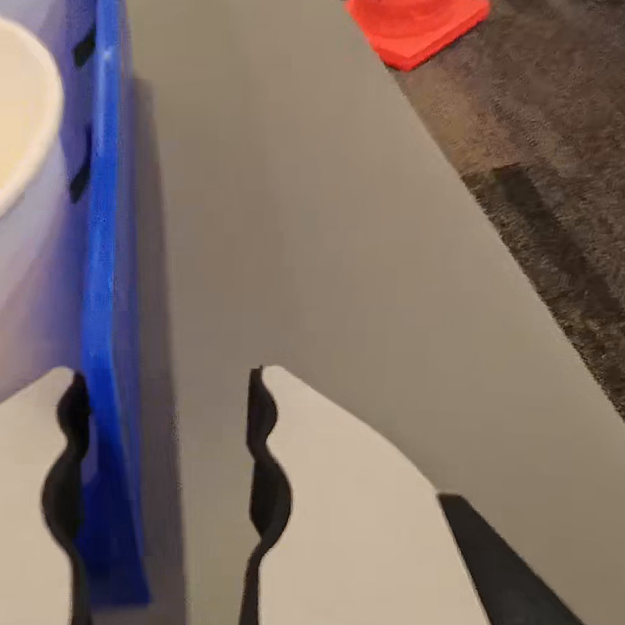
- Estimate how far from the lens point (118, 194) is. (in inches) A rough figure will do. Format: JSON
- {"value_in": 6}
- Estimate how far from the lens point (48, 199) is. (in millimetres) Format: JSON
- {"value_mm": 117}
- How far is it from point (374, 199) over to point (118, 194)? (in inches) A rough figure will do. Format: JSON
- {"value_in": 6}
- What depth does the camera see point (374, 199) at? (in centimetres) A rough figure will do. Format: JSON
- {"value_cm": 27}
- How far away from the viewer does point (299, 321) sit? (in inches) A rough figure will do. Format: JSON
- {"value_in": 9}
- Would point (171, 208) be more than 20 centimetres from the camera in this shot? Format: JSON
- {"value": true}
